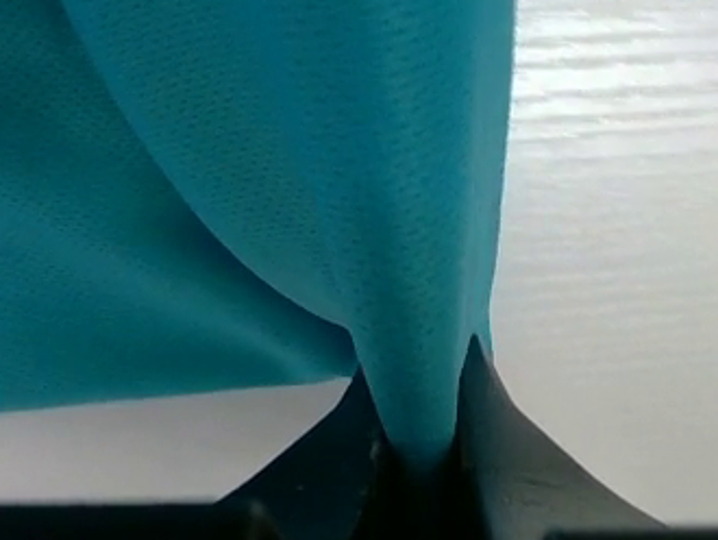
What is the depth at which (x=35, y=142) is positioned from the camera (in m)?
0.147

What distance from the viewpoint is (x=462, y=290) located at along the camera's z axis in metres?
0.104

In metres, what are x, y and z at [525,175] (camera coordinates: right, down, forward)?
(0.033, -0.019, 0.165)

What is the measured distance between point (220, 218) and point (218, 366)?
4.5 centimetres

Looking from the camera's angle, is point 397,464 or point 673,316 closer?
point 397,464

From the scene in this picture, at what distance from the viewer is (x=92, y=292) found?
15.8 centimetres

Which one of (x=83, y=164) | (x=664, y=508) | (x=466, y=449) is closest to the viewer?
(x=466, y=449)

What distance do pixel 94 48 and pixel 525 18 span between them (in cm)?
7.4

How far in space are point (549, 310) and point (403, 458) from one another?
0.083 m

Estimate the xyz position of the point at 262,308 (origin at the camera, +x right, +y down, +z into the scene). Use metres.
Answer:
(-0.018, 0.007, 0.163)

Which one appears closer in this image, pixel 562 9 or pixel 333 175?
pixel 333 175

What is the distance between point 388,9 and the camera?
93mm

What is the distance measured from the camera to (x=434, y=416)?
10.5 cm

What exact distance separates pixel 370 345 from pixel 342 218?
16 mm

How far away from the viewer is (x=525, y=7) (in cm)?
15.1

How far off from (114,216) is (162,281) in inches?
0.57

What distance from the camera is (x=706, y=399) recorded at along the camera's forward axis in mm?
190

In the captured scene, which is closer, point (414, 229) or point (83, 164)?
point (414, 229)

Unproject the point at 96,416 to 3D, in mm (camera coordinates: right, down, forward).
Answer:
(-56, 31, 188)

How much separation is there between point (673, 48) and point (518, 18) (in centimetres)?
3.0

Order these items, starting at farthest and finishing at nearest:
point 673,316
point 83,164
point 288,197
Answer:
1. point 673,316
2. point 83,164
3. point 288,197

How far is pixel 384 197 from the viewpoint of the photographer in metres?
0.099

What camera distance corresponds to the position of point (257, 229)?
0.437ft
